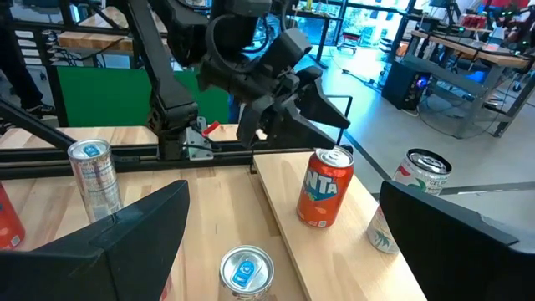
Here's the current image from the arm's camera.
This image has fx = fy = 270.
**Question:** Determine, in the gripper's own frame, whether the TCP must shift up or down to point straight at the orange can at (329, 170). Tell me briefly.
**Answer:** It's down.

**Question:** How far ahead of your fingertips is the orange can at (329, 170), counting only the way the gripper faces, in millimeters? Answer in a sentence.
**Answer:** Ignoring sideways offset, the orange can at (329, 170) is ahead of the fingertips along the approach axis by 244 millimeters.

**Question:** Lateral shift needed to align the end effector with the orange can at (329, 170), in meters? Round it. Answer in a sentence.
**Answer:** Measured sideways from the fingers, the position of the orange can at (329, 170) is 0.08 meters right.

